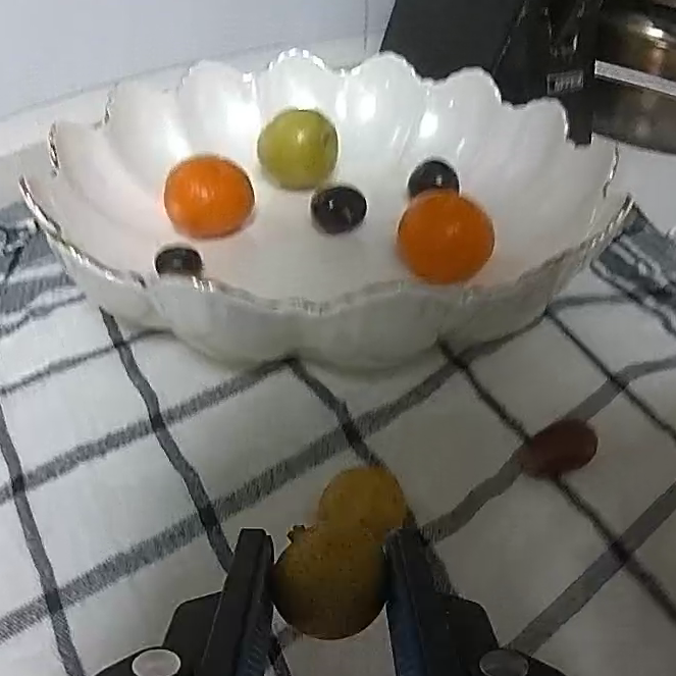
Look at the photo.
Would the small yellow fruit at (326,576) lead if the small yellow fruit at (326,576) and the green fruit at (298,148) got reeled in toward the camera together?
Yes.
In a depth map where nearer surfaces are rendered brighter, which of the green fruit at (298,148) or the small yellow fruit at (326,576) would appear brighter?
The small yellow fruit.
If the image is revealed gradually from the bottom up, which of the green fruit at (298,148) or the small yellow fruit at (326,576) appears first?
The small yellow fruit.
